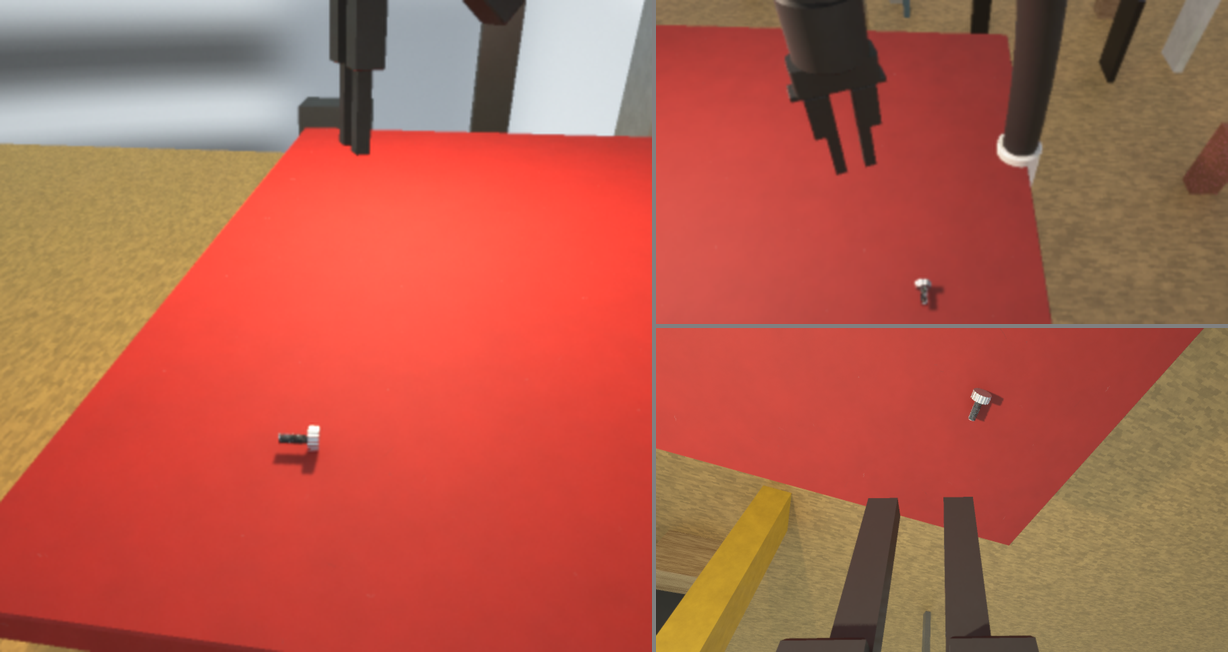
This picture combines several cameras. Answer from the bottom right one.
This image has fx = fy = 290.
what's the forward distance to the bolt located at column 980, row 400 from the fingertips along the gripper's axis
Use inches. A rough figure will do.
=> Still 9 in.
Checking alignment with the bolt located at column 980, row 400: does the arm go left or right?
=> Right, no doubt.
